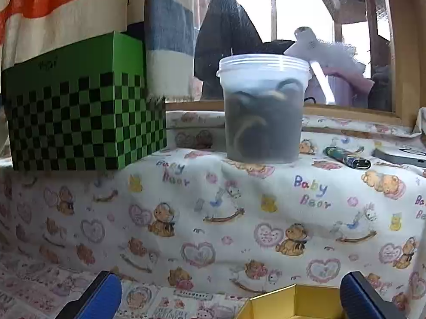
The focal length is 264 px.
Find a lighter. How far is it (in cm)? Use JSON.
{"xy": [347, 159], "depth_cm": 24.9}
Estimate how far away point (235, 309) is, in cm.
25.3
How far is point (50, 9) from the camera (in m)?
0.26
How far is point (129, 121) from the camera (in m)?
0.24
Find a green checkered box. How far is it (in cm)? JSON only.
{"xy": [81, 118], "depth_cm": 21.5}
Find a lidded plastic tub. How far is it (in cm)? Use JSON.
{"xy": [261, 108], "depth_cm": 23.3}
